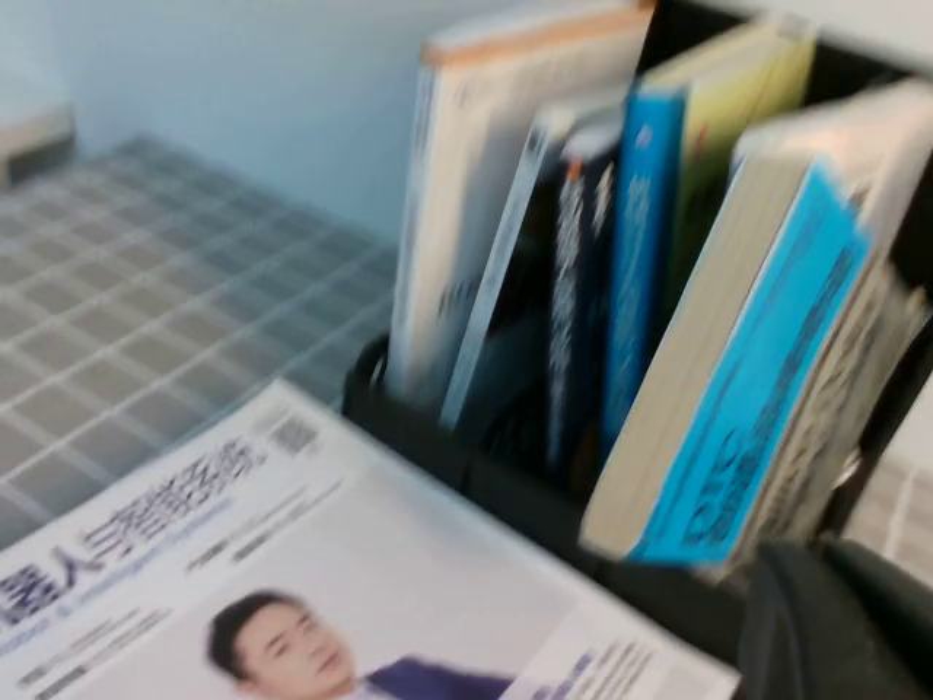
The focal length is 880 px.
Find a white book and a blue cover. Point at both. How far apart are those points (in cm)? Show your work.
White book: pixel (556, 123), depth: about 39.8 cm
Blue cover: pixel (652, 134), depth: about 37.1 cm
Difference across the image: about 3.9 cm
Depth difference = 39.8 - 37.1 = 2.7 cm
Distance = sqrt(difference across the image^2 + depth difference^2) = sqrt(3.9^2 + 2.7^2) = 4.7 cm
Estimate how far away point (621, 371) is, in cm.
43.9
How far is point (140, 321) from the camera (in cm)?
62.0
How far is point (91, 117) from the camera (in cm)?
87.7
